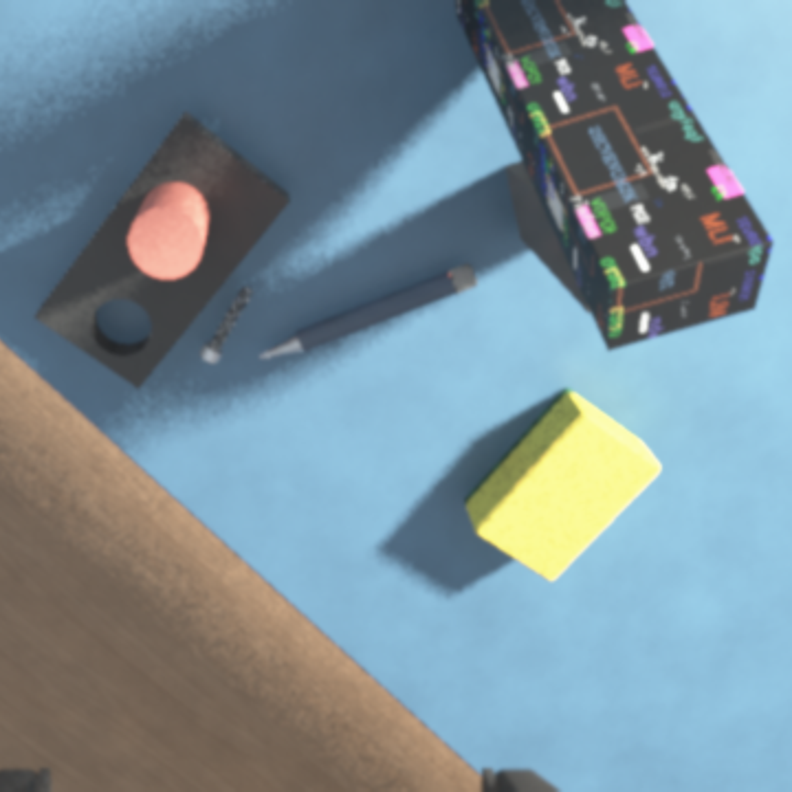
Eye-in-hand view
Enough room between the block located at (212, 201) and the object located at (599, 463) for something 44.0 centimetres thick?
no
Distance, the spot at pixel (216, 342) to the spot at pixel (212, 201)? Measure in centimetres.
8.8
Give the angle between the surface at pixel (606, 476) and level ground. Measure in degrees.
0
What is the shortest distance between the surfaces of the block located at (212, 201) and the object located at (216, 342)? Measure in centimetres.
1.1
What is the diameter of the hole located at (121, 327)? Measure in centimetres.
3.5
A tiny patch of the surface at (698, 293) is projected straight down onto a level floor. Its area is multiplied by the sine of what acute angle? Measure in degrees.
57
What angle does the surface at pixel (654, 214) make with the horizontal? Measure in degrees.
57
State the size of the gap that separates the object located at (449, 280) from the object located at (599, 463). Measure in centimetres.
9.4
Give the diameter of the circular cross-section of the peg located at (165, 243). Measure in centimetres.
3.7
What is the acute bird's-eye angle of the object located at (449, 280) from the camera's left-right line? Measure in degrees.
20
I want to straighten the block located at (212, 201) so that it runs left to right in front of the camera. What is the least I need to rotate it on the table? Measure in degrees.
49
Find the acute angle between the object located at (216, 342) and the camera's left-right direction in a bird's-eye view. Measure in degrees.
58
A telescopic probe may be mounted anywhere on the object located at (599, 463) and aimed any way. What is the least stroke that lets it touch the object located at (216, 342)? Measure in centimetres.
18.9
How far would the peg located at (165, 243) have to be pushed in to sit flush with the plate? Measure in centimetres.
5.9
